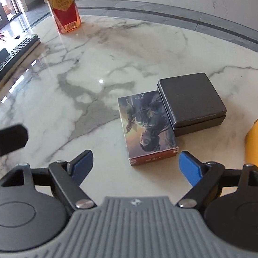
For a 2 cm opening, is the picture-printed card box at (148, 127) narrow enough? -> no
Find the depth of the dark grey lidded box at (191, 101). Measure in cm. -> 20.1 cm
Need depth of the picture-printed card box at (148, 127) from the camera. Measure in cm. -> 19.7 cm
